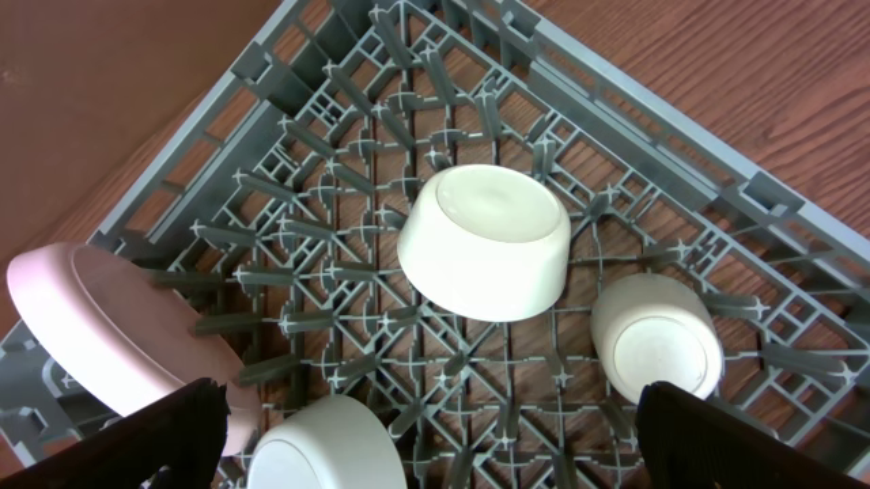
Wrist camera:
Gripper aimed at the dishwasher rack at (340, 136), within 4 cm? No.
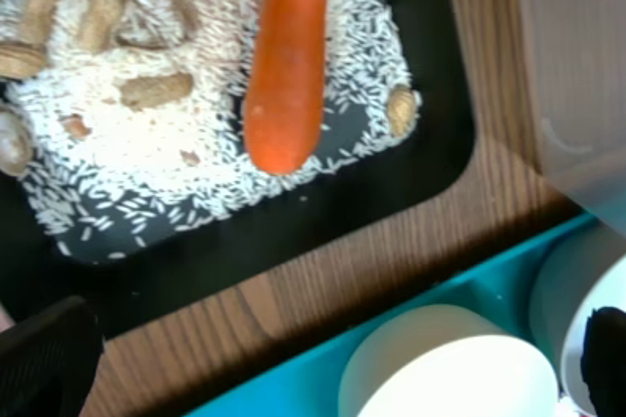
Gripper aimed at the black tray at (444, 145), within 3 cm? No.
